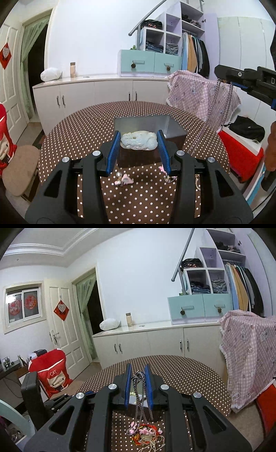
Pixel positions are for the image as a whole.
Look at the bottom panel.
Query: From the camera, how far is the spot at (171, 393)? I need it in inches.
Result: 2.7
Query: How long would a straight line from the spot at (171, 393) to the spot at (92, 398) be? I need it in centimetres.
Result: 6.0
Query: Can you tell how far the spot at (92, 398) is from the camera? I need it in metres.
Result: 0.068
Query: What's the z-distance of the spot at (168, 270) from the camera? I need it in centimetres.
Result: 117.2
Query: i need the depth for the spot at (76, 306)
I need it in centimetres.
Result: 200.7
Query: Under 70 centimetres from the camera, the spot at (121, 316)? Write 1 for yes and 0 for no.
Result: 0
